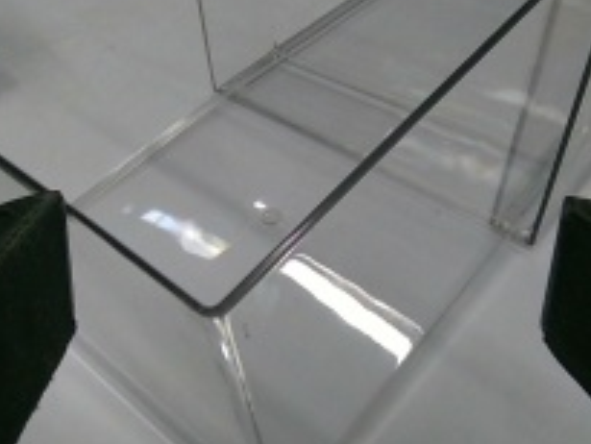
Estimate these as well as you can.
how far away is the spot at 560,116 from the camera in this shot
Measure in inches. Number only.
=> 6.9
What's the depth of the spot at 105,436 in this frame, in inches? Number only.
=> 7.1
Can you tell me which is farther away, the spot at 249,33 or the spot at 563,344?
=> spot at 249,33
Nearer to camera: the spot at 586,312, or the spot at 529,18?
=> spot at 586,312
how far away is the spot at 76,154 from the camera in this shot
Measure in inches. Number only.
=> 10.3
